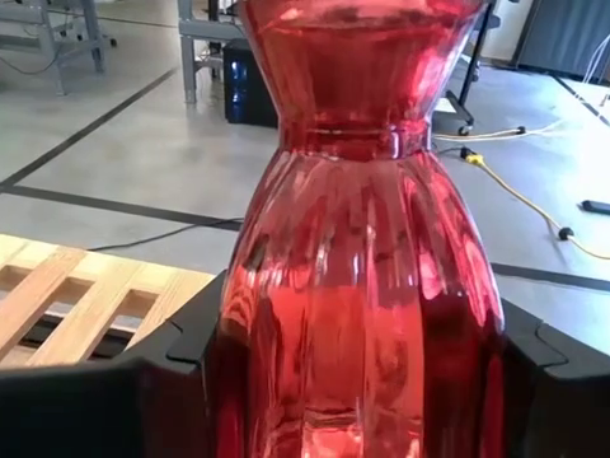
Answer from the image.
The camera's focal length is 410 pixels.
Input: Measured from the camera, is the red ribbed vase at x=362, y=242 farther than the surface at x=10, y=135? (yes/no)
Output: No
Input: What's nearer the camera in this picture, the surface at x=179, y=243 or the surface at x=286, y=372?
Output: surface at x=286, y=372
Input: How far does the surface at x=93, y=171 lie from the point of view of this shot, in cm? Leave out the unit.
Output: 216.0
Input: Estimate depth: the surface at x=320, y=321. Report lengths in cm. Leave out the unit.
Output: 6.9
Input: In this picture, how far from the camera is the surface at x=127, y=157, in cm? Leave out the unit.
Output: 230.3
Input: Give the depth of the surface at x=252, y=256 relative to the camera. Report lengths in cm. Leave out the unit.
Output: 7.5
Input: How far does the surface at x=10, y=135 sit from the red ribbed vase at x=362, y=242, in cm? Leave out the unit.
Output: 293.9
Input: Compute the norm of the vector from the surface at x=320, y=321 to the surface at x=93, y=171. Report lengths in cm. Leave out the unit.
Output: 239.4
